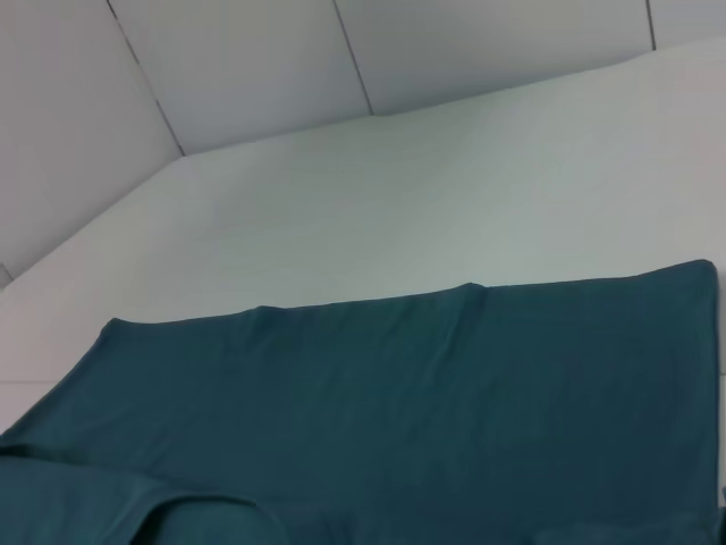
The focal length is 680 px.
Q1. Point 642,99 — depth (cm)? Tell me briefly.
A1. Its depth is about 71.1cm.

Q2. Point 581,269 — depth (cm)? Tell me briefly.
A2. Its depth is about 48.4cm.

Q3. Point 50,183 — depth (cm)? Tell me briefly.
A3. Its depth is about 97.5cm.

